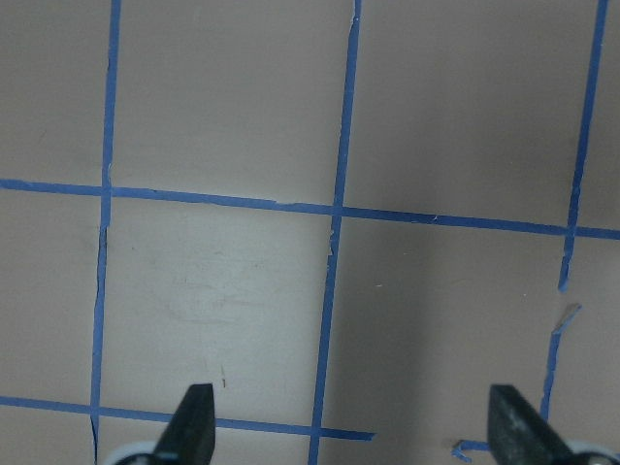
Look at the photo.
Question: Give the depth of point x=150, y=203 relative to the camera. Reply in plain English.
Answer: Point x=150, y=203 sits about 47.3 cm away.

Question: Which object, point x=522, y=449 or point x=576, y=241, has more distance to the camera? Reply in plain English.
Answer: The more distant is point x=576, y=241.

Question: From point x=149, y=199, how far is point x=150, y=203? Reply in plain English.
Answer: I get 0.4 cm.

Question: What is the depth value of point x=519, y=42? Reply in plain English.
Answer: It's 44.9 cm away.

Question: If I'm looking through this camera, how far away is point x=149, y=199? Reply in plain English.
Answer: 47.3 cm.

